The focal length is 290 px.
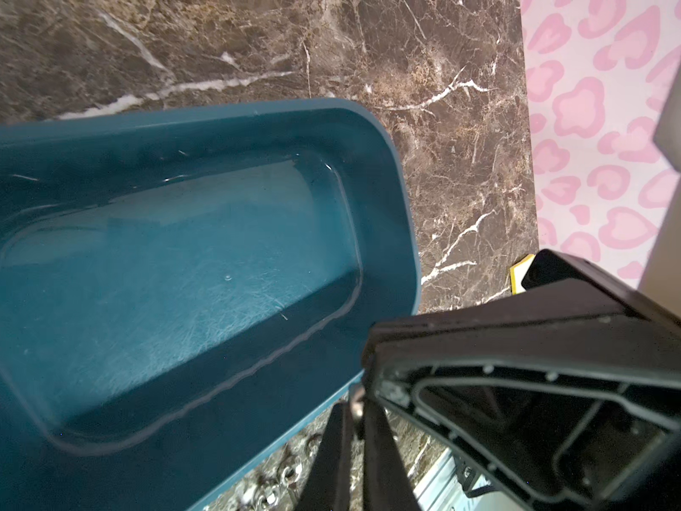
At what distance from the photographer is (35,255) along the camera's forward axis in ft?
0.495

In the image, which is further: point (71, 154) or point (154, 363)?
point (154, 363)

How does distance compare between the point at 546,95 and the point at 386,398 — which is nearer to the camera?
the point at 386,398

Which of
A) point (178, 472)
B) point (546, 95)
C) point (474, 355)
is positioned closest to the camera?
point (474, 355)

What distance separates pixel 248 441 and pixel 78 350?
0.332 ft

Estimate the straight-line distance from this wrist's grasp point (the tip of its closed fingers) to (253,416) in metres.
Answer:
0.113

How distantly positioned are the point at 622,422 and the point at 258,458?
0.159 meters

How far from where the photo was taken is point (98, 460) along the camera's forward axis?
0.164 meters

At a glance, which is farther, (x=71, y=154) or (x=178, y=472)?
(x=178, y=472)

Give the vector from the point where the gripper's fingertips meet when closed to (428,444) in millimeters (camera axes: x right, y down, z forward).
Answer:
(102, 164, 245)

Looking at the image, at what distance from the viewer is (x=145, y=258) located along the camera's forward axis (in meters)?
0.175

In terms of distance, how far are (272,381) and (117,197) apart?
5.61 inches

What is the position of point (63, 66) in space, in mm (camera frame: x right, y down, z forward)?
(-141, -91, 154)

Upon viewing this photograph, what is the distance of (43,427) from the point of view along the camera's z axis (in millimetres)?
152

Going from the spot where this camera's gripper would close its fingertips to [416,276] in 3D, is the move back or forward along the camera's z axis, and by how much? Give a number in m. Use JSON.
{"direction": "forward", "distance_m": 0.121}

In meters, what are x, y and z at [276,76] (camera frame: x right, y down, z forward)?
(-0.047, -0.124, 0.215)

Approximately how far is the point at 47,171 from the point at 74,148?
2.5 centimetres

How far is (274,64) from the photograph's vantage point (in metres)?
0.214

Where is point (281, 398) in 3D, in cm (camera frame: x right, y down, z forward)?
(-3.7, 8.7, 18.9)

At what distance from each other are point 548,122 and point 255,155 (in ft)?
1.837

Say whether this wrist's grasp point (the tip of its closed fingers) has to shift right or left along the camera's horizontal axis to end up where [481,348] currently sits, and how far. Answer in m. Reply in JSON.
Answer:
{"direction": "right", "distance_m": 0.033}

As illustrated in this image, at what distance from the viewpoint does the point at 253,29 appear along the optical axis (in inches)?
8.05

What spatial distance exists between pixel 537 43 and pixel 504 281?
1.298 ft

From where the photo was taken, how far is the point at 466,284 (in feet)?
1.208

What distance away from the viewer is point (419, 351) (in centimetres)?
7.9

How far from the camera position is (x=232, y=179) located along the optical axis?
0.657 ft

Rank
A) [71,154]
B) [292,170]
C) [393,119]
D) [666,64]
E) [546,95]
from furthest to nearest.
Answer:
[546,95] → [666,64] → [393,119] → [292,170] → [71,154]
